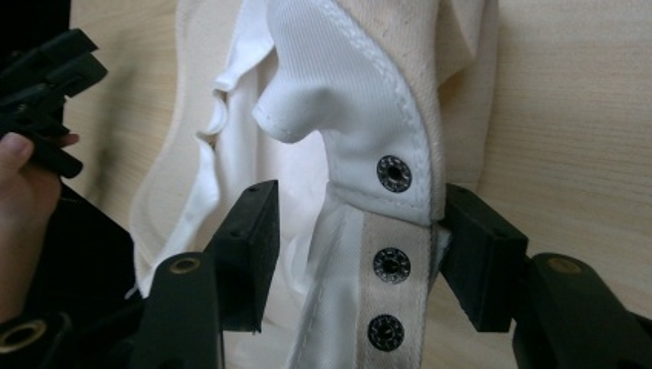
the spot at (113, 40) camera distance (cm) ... 37
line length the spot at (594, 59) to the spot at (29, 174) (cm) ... 44
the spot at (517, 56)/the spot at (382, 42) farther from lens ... spot at (517, 56)
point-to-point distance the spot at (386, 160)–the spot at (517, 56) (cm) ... 9
